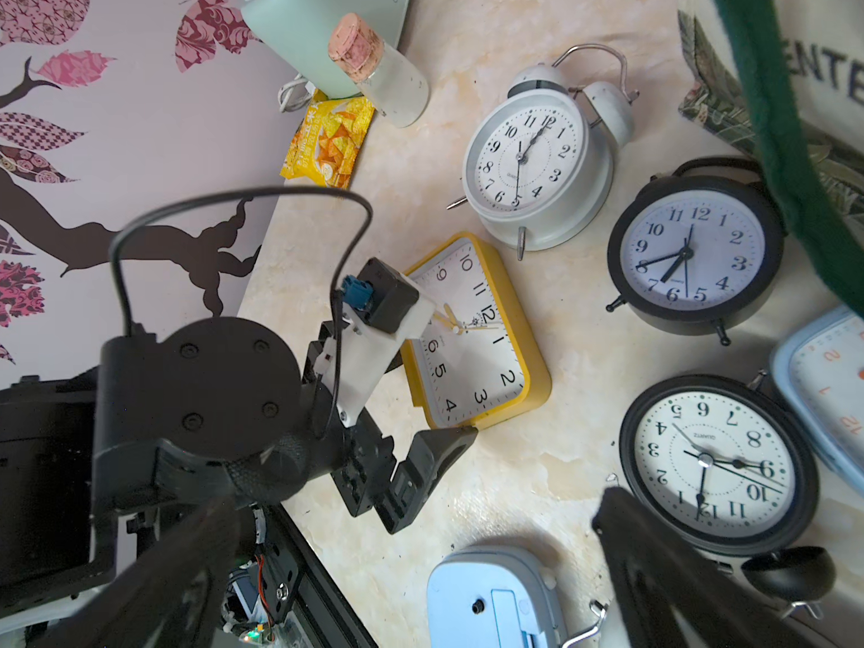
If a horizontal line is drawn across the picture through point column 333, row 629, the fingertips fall above it.
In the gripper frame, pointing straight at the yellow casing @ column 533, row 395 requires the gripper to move down.
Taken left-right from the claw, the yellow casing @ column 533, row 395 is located 8 centimeters right.
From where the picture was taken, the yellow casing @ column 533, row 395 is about 28 centimeters away.
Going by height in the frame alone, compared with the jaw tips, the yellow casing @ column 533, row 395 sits higher.
